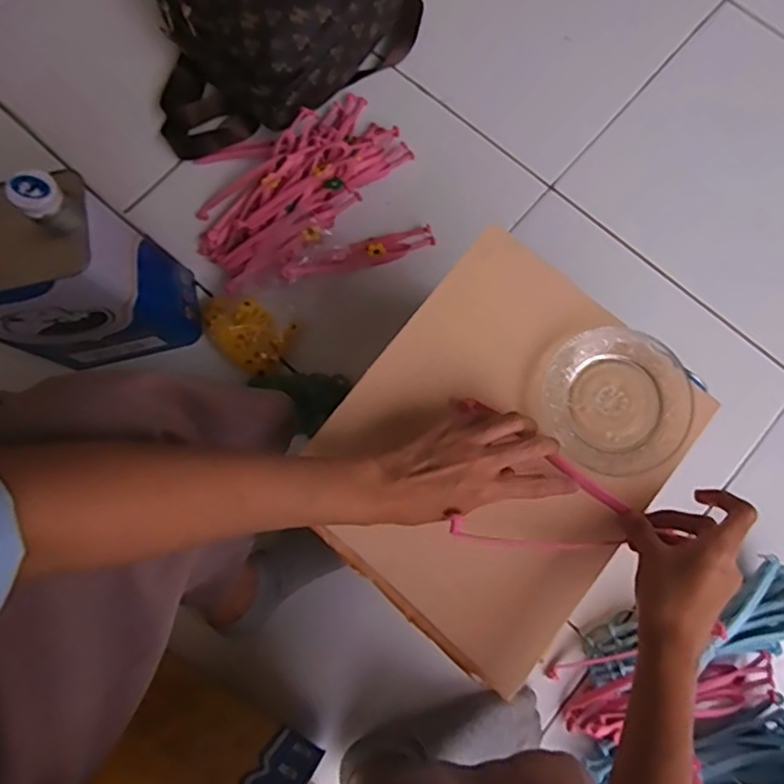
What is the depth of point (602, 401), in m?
0.482
